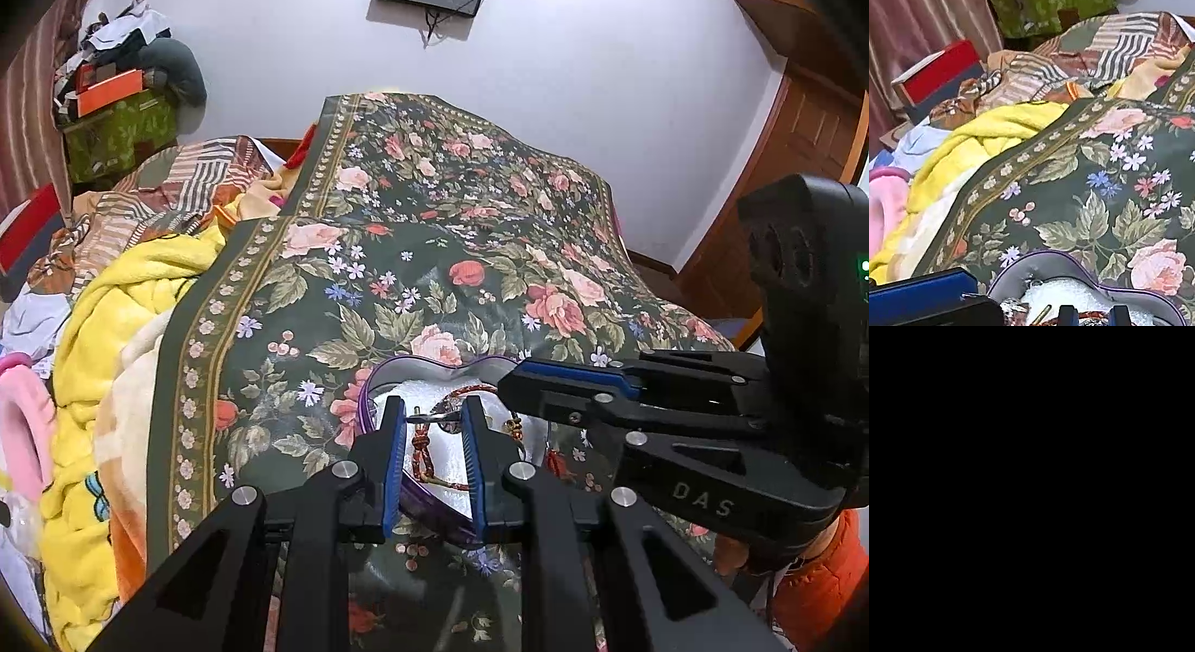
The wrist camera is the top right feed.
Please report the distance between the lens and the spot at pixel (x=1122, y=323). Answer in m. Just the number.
0.099

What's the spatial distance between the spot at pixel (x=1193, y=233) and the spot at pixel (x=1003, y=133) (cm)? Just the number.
29.4

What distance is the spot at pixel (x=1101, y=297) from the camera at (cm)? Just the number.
15.5

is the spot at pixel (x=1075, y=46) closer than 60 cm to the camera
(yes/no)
no

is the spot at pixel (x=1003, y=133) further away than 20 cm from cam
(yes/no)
yes

